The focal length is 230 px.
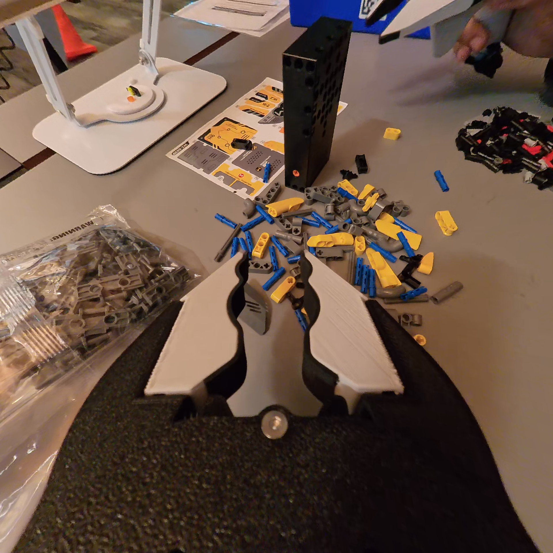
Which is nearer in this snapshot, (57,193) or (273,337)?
(273,337)

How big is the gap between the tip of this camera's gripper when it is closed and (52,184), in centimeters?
28.4

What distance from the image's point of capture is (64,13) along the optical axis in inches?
71.70

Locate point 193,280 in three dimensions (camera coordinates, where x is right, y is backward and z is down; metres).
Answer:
(-0.069, -0.193, 0.003)

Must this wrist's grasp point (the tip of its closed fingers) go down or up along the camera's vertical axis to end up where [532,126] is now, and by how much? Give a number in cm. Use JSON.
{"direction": "up", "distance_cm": 14.2}

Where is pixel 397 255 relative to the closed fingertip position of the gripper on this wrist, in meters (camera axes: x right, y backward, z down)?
(0.101, -0.041, -0.003)

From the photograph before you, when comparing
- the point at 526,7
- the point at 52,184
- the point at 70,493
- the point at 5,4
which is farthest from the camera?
the point at 52,184

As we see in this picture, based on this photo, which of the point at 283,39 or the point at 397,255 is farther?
the point at 283,39

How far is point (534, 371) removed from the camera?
0.151 m

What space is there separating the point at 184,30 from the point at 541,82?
1.787 ft

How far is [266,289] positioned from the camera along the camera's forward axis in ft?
0.606

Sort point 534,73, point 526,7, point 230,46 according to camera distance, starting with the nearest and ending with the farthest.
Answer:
point 526,7 < point 534,73 < point 230,46

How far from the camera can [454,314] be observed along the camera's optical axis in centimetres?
17.0

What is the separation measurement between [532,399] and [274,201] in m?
0.236

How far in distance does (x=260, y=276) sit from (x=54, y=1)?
244mm

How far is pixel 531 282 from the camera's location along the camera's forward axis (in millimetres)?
177

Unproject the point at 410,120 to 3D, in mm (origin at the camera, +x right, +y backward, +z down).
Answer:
(156, -270, -182)

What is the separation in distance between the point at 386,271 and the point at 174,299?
166 millimetres

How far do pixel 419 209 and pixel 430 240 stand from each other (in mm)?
34

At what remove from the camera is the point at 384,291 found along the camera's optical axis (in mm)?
173

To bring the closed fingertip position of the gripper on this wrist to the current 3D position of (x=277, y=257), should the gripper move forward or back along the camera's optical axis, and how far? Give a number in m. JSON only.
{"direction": "forward", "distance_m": 0.048}

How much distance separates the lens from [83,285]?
0.153 metres

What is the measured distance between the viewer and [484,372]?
15.3 centimetres

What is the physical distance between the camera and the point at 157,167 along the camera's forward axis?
261 millimetres

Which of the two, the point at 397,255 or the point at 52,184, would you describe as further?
the point at 52,184

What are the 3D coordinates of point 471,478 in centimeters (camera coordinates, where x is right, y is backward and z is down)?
(4.0, -4.7, 4.1)

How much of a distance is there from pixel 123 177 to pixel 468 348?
0.354 m
